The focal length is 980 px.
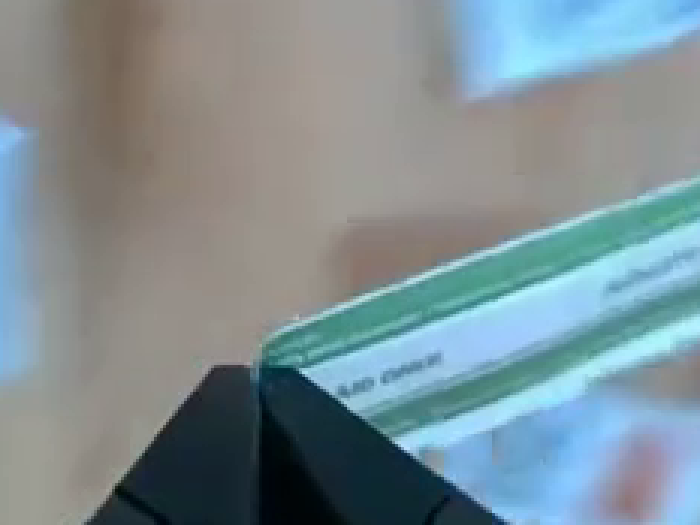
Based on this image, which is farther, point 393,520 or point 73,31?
point 73,31

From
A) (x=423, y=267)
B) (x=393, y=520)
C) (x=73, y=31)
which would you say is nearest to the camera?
(x=393, y=520)

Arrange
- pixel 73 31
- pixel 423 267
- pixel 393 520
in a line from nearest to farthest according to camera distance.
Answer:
pixel 393 520
pixel 73 31
pixel 423 267

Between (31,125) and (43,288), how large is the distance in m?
0.03

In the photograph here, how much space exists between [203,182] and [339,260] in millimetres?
31

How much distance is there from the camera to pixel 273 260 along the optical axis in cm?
18.4

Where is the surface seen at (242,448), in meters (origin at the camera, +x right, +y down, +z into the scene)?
(-0.009, 0.016, 0.083)

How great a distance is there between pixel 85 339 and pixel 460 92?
83 millimetres

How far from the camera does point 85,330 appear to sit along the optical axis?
0.18 meters

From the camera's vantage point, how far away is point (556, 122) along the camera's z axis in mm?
192

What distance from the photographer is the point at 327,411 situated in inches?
3.62

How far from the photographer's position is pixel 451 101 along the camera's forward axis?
7.26 inches

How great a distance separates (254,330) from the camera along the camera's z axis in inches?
7.38

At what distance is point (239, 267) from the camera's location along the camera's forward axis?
7.19 inches

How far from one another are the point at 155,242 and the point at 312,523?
0.351 feet

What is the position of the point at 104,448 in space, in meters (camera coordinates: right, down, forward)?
(-0.048, 0.036, 0.186)

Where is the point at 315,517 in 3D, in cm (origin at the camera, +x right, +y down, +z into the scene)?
(-0.3, 2.0, 7.6)

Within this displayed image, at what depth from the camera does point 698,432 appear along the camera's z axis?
22.0 cm

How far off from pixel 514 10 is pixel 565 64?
0.01 m

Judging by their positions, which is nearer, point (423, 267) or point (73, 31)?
point (73, 31)

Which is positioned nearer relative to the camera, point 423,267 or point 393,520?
point 393,520

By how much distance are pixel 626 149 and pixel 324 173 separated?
0.06 meters

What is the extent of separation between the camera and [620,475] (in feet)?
0.71
